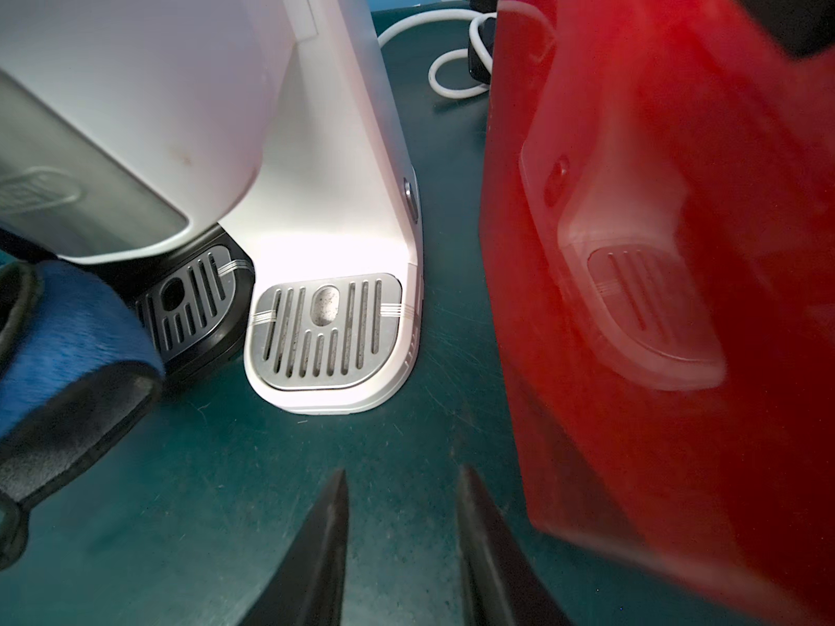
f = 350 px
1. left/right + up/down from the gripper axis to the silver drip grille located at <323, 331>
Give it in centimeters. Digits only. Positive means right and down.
-4.6, 2.8
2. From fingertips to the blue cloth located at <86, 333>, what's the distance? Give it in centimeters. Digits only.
15.0
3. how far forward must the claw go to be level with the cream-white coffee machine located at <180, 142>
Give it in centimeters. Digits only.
2.7
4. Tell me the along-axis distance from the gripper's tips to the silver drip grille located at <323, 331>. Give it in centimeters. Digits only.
13.4
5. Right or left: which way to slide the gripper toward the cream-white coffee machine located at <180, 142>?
left
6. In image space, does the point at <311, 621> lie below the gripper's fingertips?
yes
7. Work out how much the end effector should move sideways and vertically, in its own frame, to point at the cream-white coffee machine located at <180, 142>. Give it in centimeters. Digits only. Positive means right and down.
-5.1, -8.3
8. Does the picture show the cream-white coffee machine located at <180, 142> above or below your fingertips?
above
